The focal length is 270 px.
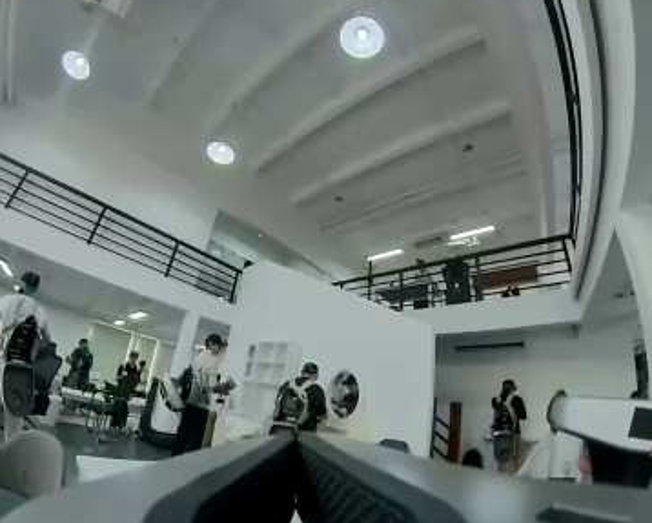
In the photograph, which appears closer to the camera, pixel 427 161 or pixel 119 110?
pixel 119 110

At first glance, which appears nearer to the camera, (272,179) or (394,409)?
(394,409)

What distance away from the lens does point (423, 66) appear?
411.9 cm

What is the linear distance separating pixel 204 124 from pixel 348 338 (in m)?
5.247

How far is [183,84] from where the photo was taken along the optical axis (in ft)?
14.724

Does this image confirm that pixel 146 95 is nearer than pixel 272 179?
Yes

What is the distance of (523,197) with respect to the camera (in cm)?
616.0

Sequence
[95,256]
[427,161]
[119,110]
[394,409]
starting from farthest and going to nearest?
[427,161], [119,110], [95,256], [394,409]

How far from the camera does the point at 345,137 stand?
5.741 m

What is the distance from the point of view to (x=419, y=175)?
20.797ft

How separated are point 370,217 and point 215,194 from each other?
395.7cm

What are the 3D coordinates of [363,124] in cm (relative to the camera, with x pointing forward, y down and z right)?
(543.3, -276.8, 79.1)

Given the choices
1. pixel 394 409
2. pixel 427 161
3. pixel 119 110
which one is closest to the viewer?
pixel 394 409

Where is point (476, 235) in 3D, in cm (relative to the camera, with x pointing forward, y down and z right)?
(685.4, -71.4, 386.7)

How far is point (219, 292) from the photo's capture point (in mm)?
5307

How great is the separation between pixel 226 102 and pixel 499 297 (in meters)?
5.770

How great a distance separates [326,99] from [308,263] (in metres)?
4.135

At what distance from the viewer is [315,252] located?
776.1cm

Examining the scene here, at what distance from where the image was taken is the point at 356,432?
2.705 m

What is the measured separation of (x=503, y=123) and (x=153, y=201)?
269.08 inches

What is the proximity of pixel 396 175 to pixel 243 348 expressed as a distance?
16.618 feet

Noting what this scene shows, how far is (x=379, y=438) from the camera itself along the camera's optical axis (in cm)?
254.6

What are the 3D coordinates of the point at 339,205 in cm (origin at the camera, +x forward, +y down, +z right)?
(743.7, -151.7, 37.7)
